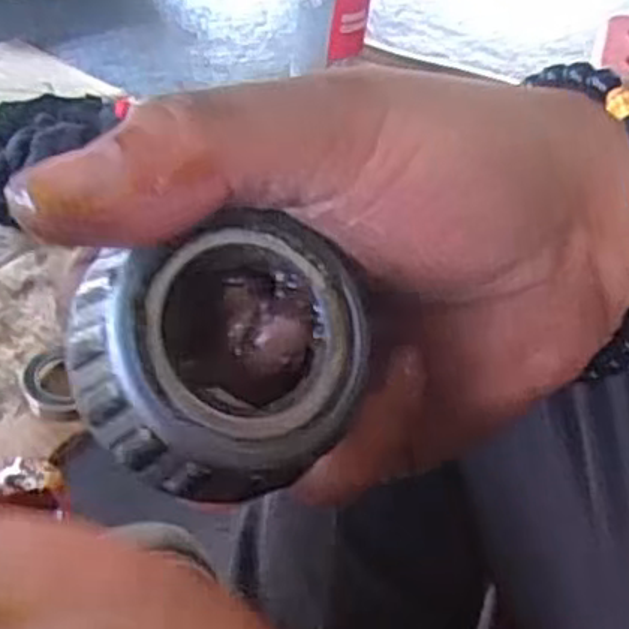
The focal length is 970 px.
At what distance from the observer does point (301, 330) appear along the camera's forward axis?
0.17 m

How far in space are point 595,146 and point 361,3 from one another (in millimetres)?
698

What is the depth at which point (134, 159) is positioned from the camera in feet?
0.51

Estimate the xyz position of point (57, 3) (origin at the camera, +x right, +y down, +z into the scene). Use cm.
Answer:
(-28.5, -34.5, 106.1)

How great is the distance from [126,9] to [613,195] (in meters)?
0.98

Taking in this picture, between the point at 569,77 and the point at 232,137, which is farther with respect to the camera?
the point at 569,77

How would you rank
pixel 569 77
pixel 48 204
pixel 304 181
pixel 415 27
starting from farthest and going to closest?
pixel 415 27
pixel 569 77
pixel 304 181
pixel 48 204

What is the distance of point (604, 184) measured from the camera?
213 millimetres

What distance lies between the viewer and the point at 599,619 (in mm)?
417

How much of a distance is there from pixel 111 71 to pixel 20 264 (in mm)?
331

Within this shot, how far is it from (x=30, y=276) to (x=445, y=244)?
24.72 inches

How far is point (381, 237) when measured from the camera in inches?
7.08

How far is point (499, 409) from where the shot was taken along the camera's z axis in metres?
0.21

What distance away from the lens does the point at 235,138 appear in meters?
0.16

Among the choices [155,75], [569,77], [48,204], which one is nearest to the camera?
[48,204]

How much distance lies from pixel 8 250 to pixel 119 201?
65.5 cm

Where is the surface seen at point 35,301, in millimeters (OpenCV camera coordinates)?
(-216, -10, 740)

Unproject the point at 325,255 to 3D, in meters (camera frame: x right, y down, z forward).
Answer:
(0.002, -0.011, 0.177)

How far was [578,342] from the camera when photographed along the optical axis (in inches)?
8.32

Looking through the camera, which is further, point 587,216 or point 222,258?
point 587,216

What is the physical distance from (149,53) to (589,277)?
3.016 feet

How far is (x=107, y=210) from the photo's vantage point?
15.2 centimetres
